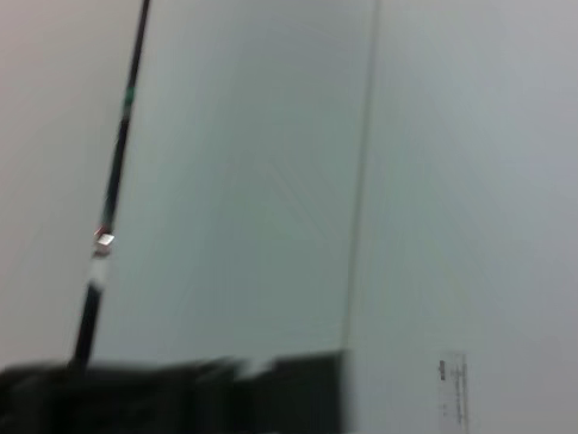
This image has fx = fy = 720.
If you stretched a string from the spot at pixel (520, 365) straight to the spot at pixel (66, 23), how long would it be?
Approx. 63.3 cm.
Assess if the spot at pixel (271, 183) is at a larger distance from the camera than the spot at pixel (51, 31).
No.
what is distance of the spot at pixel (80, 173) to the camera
Approx. 84.2 cm.
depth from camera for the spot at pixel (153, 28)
Approx. 87.6 cm.
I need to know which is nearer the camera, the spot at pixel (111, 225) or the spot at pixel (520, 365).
The spot at pixel (520, 365).
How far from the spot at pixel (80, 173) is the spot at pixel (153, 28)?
Approx. 19.8 cm.
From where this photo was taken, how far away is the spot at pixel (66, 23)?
Approx. 83.2 cm.
